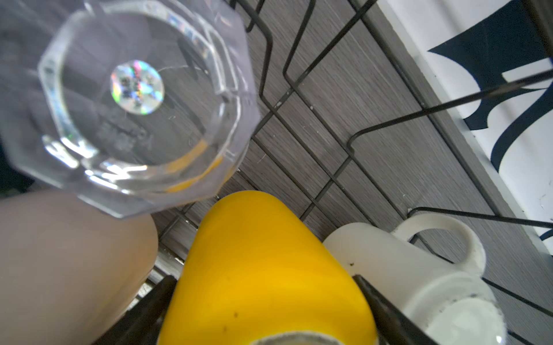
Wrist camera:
Prompt: Along the approach direction, how far is the cream mug @ (419,269) past the fingertips? [centimetres]
Response: 1.0

Prompt: how far is the cream mug @ (419,269) off the gripper centerline, left or right? [centimetres] Use signs: + is right.
Response: 8.7

